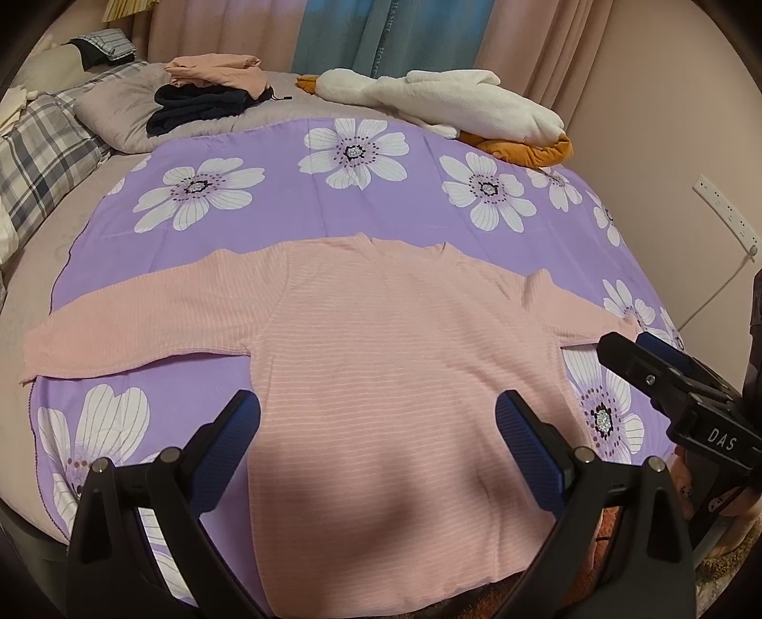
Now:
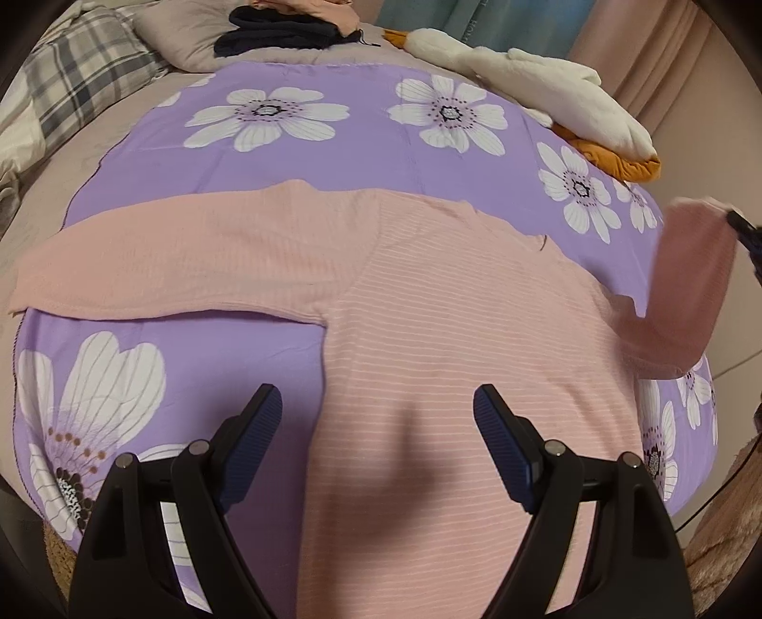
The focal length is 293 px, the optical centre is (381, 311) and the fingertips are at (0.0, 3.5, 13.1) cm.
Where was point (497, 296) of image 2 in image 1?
[392, 308]
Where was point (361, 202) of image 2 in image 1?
[272, 257]
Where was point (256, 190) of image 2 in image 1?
[194, 263]
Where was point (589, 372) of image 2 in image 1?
[493, 352]
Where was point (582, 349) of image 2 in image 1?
[485, 334]
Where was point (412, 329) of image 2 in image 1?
[316, 346]
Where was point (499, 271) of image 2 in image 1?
[393, 286]
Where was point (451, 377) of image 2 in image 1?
[349, 377]
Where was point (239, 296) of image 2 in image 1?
[189, 343]
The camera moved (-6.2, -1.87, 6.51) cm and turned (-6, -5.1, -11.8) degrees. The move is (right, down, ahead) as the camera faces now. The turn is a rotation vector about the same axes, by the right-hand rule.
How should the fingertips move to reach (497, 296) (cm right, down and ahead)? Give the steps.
Same point in image 1: (392, 308)
Lens distortion: too large to triangulate
Depth: about 25.0 cm
Right of the camera: about 10.4 cm
Down from the camera: about -1.3 cm
From the fingertips = (right, down, depth) - fingertips = (10.4, -1.3, 25.0) - (0.0, 3.5, 13.1) = (10.4, -4.8, 11.9) cm
Between the fingers? no
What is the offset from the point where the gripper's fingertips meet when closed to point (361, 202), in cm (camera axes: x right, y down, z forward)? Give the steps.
Same point in image 1: (272, 257)
Lens distortion: too large to triangulate
Depth: about 26.5 cm
Right of the camera: about -2.0 cm
Down from the camera: about -10.4 cm
From the fingertips = (right, down, depth) - fingertips = (-2.0, -10.4, 26.5) - (0.0, 3.5, 13.1) = (-2.0, -13.9, 13.4) cm
Between the fingers? no
